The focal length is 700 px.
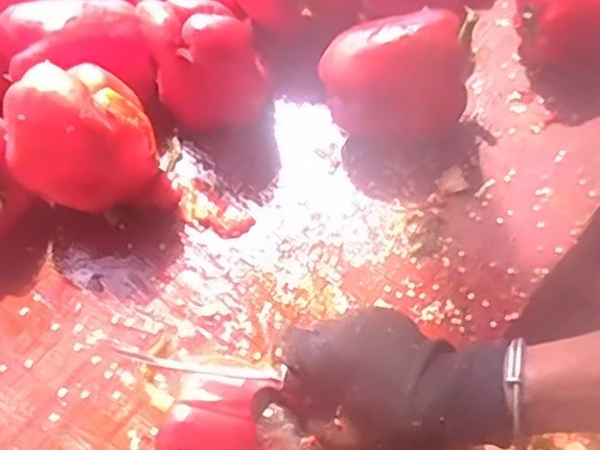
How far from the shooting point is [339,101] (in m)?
0.530

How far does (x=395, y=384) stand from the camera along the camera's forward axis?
0.351m

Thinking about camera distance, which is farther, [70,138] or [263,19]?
[263,19]

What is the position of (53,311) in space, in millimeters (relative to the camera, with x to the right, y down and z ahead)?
(-176, 64, 520)

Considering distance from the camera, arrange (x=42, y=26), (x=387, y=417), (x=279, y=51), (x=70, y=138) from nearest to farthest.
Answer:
(x=387, y=417)
(x=70, y=138)
(x=42, y=26)
(x=279, y=51)

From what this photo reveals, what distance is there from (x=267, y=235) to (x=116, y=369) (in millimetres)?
143

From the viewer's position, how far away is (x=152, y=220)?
0.546 metres

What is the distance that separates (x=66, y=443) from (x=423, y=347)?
256 millimetres

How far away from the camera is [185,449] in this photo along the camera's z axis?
37.5 centimetres

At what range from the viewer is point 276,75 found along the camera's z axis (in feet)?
2.102

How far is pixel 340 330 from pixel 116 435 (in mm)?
197

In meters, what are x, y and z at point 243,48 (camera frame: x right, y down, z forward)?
(-0.039, -0.124, 0.527)

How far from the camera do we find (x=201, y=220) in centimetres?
53.8

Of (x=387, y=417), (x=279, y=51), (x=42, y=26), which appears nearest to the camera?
(x=387, y=417)

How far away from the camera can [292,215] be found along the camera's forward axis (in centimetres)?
53.4

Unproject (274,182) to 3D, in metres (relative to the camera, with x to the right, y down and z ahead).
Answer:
(-0.018, -0.031, 0.552)

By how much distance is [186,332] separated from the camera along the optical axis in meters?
0.495

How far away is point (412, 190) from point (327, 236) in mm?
75

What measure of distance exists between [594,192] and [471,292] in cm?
12.0

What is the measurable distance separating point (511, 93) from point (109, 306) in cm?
35.0

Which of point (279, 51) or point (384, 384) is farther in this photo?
point (279, 51)

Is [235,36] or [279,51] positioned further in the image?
[279,51]

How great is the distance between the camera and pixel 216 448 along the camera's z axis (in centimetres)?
37.5
